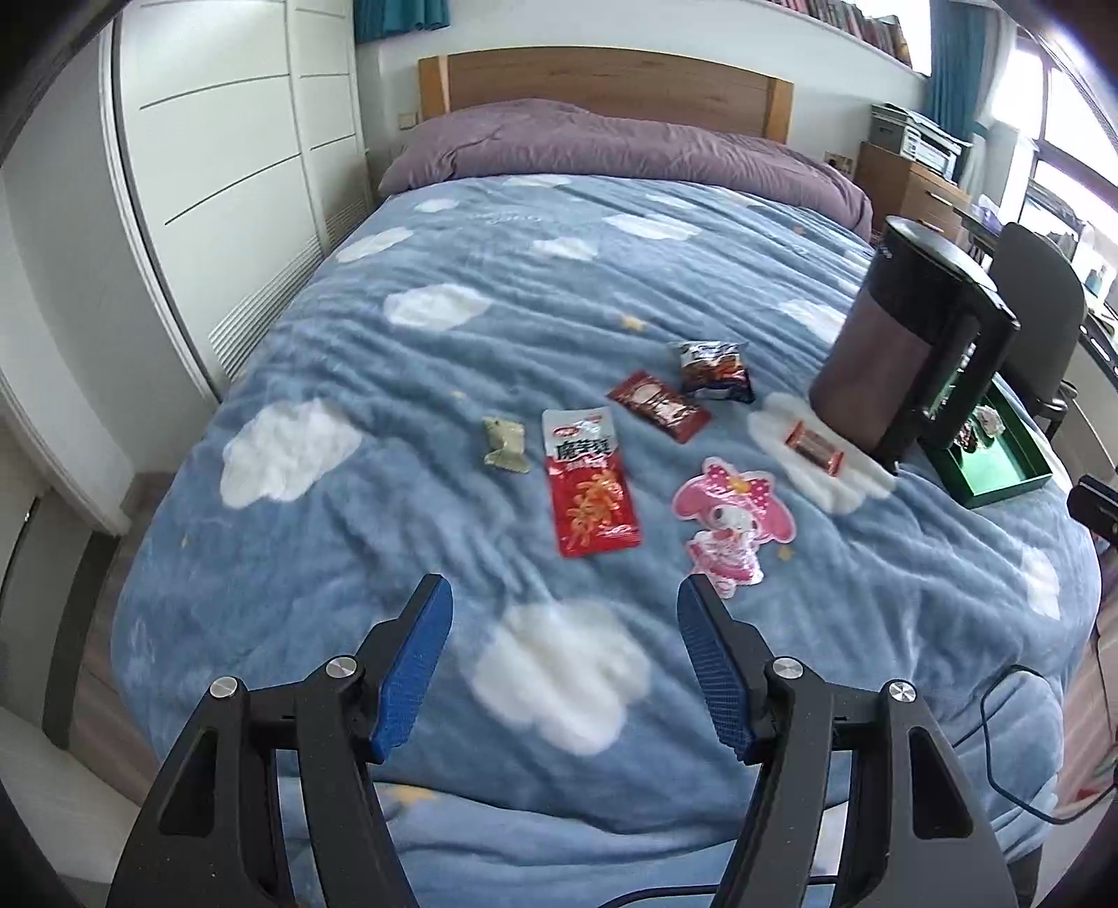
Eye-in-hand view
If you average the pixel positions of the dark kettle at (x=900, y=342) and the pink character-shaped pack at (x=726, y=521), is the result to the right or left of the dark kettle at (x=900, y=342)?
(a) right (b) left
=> (b)
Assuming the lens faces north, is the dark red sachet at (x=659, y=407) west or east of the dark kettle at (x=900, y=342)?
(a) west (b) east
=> (a)
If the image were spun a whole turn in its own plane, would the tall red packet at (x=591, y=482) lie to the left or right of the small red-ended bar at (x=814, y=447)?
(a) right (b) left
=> (b)
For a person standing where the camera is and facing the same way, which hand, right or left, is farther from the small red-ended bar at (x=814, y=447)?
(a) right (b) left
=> (b)
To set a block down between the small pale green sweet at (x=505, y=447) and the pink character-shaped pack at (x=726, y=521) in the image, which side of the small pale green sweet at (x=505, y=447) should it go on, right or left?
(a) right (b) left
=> (a)
